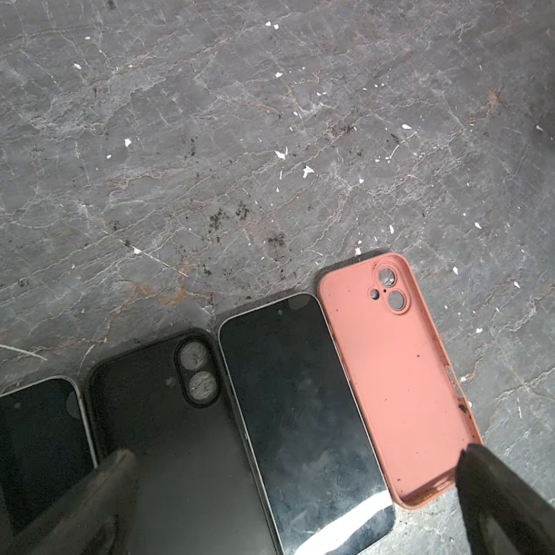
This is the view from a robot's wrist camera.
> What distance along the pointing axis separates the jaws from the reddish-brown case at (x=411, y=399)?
12.1 centimetres
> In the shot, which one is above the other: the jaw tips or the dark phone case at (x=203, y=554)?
The jaw tips
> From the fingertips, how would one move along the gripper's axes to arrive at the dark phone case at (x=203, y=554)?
Left: 5.2 centimetres, then down: 12.6 centimetres, then forward: 4.5 centimetres
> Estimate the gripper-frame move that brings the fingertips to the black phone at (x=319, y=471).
Right: 1.3 centimetres, then down: 11.2 centimetres, then forward: 8.1 centimetres
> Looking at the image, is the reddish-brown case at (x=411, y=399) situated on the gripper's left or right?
Right
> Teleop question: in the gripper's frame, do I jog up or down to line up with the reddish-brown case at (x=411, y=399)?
Down
